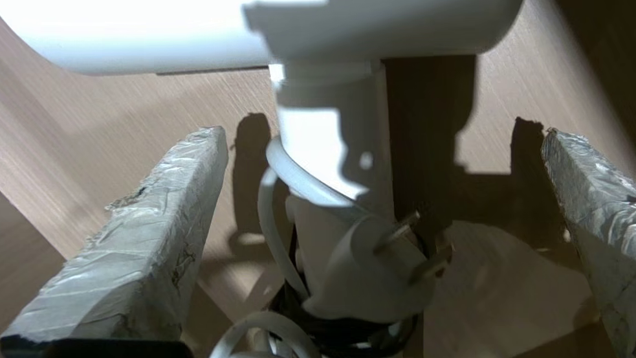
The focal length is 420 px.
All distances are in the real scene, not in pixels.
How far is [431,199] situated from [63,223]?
0.512 feet

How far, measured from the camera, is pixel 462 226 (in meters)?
0.156

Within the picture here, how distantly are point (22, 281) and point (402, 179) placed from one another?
15.9cm

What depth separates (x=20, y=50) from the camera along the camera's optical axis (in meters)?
0.159

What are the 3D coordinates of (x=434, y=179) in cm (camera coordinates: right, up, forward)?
(4.3, 0.0, 15.0)

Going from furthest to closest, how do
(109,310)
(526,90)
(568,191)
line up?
1. (526,90)
2. (568,191)
3. (109,310)

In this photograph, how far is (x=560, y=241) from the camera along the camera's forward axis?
15.3 centimetres

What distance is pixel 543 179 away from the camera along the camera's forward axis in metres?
0.145

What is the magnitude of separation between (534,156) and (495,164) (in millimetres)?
14

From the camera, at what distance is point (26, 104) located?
167 mm

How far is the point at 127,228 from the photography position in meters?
0.082

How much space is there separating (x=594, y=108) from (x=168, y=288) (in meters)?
0.141

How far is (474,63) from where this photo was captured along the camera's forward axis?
0.134 m

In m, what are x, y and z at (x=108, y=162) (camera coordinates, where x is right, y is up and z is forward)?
(-0.083, 0.007, 0.172)

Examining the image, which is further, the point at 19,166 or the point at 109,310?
the point at 19,166

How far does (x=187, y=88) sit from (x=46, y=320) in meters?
0.106

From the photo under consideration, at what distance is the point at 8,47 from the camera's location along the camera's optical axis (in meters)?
0.160

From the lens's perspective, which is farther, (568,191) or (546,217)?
(546,217)

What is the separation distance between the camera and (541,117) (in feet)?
0.449

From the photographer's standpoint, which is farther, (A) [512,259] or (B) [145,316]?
(A) [512,259]

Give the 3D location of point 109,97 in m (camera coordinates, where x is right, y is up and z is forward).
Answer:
(-0.078, 0.031, 0.161)

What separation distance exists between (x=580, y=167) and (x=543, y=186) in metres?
0.060

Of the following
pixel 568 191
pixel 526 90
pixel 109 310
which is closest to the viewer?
pixel 109 310
